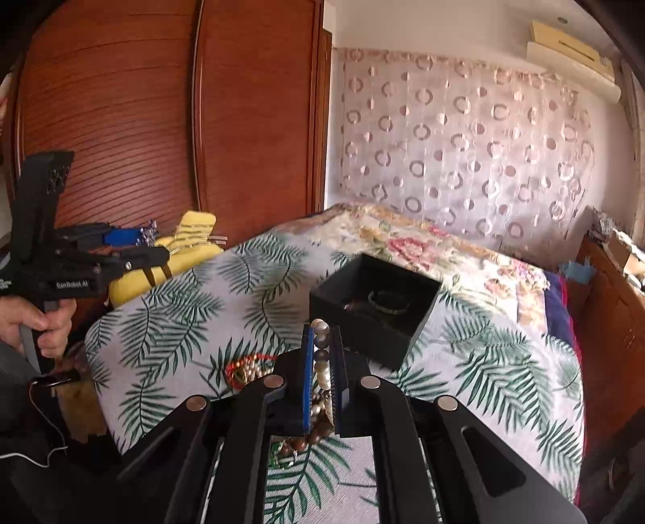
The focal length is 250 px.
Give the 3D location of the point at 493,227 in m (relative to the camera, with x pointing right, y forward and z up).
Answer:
(1.409, 1.653, 0.369)

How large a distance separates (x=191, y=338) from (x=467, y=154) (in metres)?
2.082

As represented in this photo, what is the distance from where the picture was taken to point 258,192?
112.1 centimetres

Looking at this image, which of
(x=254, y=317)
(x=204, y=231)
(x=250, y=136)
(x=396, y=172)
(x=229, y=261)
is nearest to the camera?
(x=254, y=317)

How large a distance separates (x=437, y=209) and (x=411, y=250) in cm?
103.1

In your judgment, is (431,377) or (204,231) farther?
(204,231)

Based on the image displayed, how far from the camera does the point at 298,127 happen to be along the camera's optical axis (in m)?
1.153

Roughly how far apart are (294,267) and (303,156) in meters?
1.055

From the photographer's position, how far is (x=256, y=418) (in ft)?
0.199

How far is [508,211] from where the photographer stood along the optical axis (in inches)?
59.72

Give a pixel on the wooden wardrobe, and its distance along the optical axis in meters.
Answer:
(161, 121), 0.621 meters

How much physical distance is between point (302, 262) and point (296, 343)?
7.59 inches

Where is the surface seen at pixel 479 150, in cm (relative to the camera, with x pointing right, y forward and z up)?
(123.0, 146.7, 94.1)

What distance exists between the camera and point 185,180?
809mm

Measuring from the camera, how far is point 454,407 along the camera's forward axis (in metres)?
0.062

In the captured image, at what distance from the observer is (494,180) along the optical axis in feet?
4.909

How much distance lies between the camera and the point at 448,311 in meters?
0.340

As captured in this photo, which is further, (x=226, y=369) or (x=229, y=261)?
(x=229, y=261)

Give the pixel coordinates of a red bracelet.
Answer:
[242,365]
